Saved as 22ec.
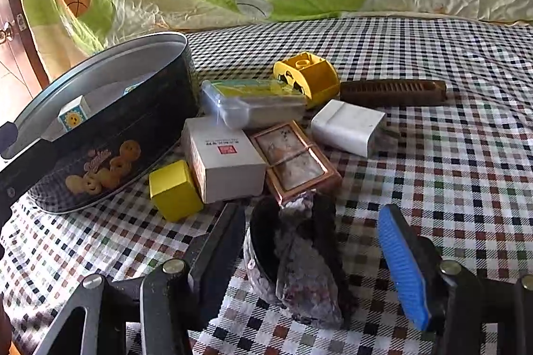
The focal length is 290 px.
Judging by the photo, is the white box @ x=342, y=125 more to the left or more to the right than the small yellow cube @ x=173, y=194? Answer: right
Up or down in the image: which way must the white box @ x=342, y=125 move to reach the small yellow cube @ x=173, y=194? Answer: down
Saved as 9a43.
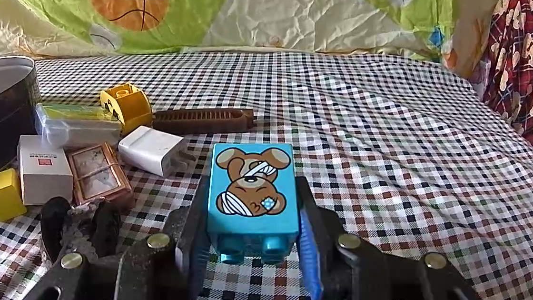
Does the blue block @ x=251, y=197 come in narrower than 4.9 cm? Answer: yes
